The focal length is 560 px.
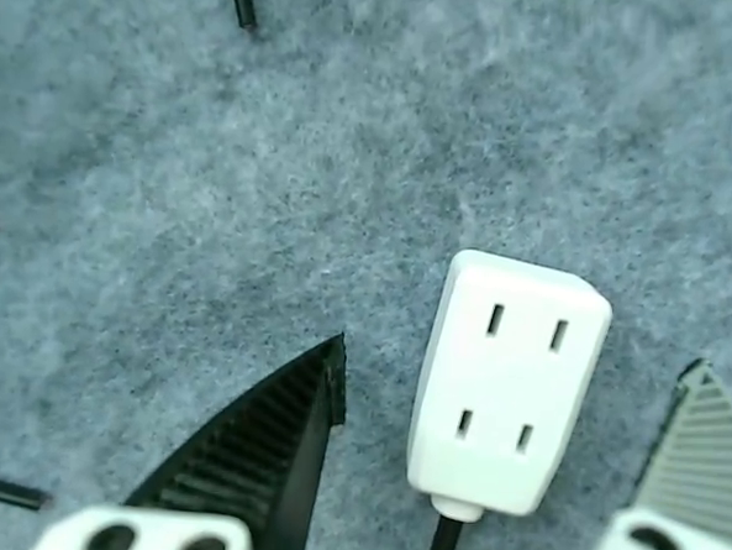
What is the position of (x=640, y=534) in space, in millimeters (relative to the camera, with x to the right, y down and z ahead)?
(35, 33, 71)

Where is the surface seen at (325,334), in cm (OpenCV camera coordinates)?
(-0.9, 1.3, 12.4)

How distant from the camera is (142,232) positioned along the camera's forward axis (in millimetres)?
121

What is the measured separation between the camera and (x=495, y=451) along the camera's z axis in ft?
0.36

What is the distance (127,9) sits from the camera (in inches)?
4.40

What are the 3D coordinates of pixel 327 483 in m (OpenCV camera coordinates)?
(-0.009, 0.049, 0.133)

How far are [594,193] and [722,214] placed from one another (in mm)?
27

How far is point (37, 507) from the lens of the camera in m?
0.14

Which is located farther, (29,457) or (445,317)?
(29,457)

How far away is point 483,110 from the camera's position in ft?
0.37

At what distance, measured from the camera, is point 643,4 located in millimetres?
106

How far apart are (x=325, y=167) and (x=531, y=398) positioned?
0.06m

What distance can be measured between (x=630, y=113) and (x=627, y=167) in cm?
1.1

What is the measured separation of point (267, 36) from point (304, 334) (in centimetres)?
6.2

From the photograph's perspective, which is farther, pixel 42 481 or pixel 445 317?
pixel 42 481

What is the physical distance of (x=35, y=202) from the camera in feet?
0.40

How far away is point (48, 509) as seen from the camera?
5.41 inches

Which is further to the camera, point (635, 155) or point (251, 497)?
point (635, 155)

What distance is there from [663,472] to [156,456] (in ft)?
0.35

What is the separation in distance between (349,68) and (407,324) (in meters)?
0.06

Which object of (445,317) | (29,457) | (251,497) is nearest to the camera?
(251,497)

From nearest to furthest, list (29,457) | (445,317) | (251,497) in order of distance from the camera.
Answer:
(251,497)
(445,317)
(29,457)

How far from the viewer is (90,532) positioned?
0.238ft
